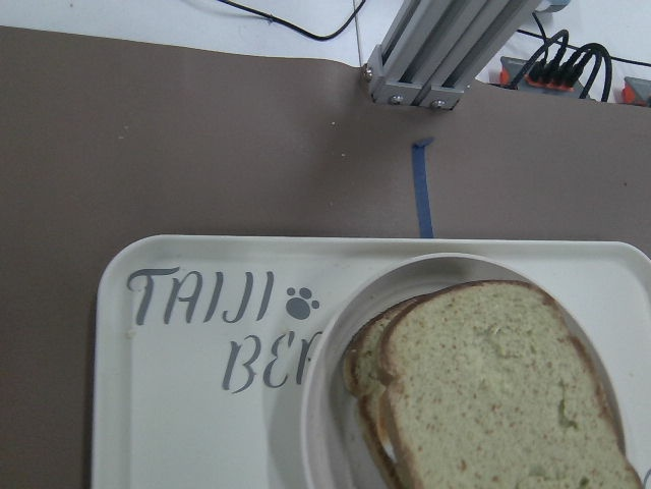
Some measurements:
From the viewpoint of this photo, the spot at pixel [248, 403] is 26.3 centimeters away.
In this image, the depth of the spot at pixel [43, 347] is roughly 24.6 centimeters.
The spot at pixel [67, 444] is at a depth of 23.7 centimeters.
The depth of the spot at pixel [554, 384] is 26.1 centimeters.
